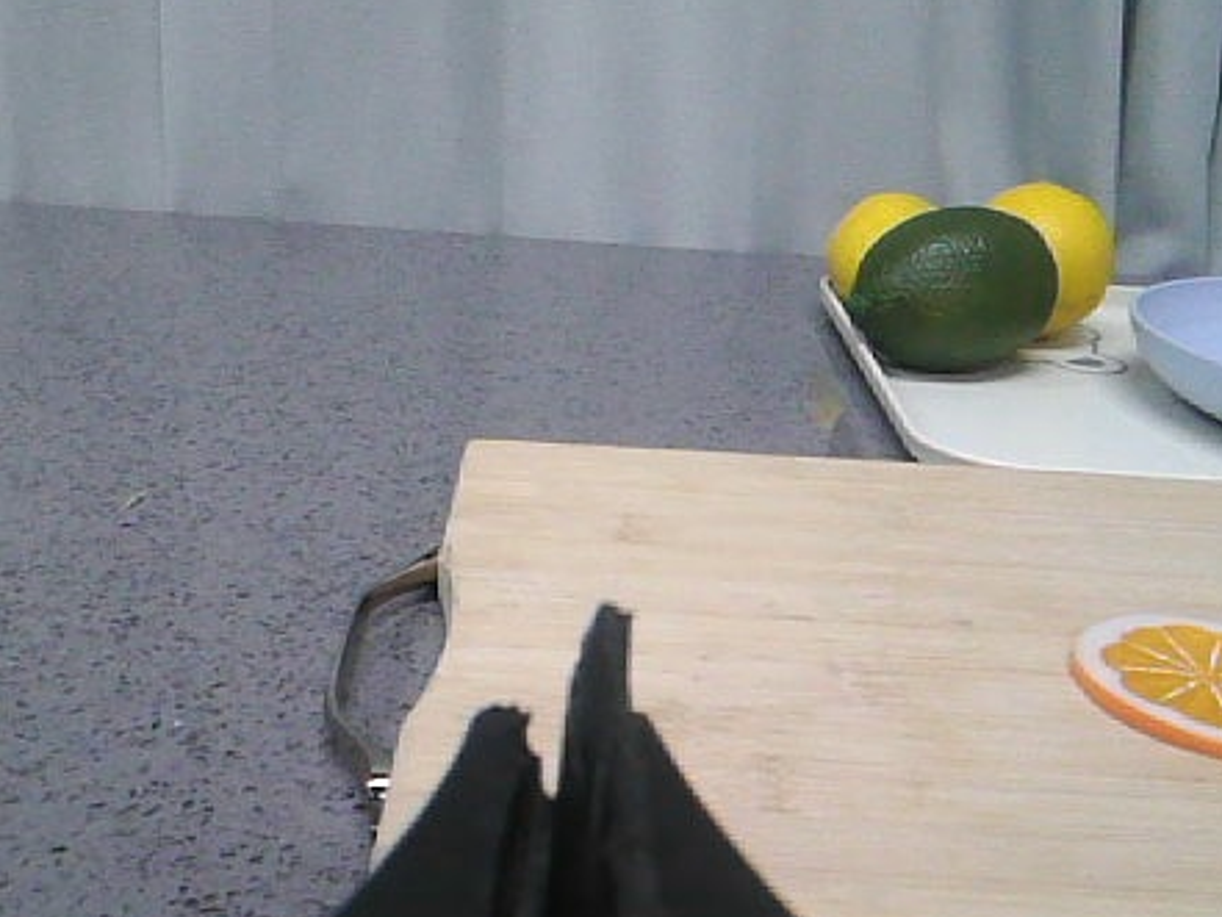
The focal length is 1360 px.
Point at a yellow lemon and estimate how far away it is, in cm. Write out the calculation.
Position in the image: (1068, 220)
Edges: (1036, 183), (1091, 310)
Span in pixels = sqrt((1091 - 1036)^2 + (310 - 183)^2) = 138 px
Real span ≈ 6.2 cm
Depth = focal length * real span / span in pixels = 1360 * 6.2 / 138 = 61.1 cm
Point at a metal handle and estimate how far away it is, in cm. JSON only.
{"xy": [372, 760], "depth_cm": 27.3}
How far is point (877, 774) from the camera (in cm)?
25.8
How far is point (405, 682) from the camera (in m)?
0.308
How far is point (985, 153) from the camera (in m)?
0.745
